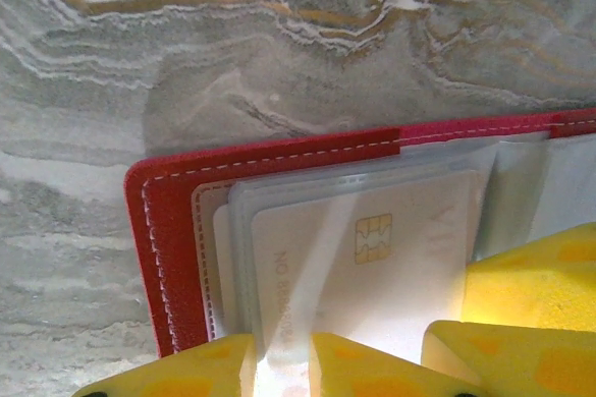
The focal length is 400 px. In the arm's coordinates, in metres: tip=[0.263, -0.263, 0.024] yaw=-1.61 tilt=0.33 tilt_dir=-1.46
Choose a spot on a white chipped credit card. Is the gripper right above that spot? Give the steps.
White chipped credit card: pixel (351, 254)
Where the gripper would land: (280, 354)
Gap right in the picture ≈ 0.016 m
Gap up in the picture ≈ 0.025 m
Picture right, in the arm's axes = (cos(yaw), sin(yaw)) = (cos(-1.61), sin(-1.61)) = (-0.039, -0.999)
Picture up, in the arm's axes = (-sin(yaw), cos(yaw)) = (0.999, -0.039)
Move = gap right · picture right + gap up · picture up = 0.016 · (-0.039, -0.999) + 0.025 · (0.999, -0.039) = (0.024, -0.017) m
New position = tip + move = (0.263, -0.263) + (0.024, -0.017) = (0.287, -0.280) m
Distance to move = √(0.024² + (-0.017)²) = 0.029 m
Lined up (within 0.02 m)? 0.029 ≥ 0.02, so no
